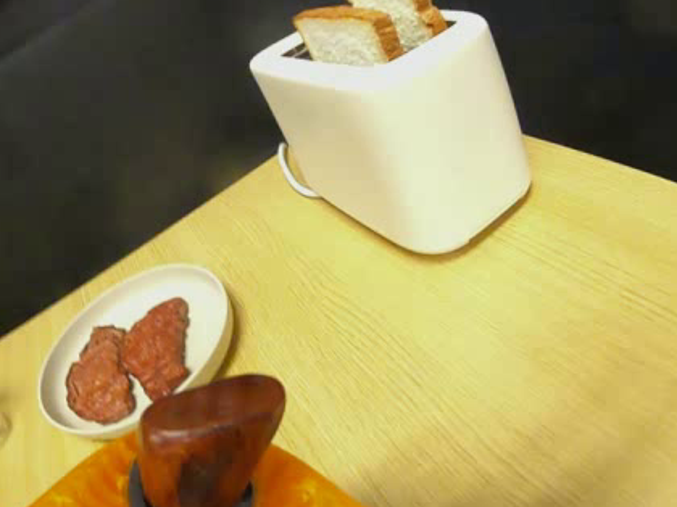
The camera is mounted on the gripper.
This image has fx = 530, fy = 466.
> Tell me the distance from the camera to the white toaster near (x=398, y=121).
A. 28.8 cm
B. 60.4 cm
A.
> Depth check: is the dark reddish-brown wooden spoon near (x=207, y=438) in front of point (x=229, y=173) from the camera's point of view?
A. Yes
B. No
A.
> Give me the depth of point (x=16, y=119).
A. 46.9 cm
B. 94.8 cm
A.
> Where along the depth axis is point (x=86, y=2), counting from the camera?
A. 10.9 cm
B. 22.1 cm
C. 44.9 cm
C.
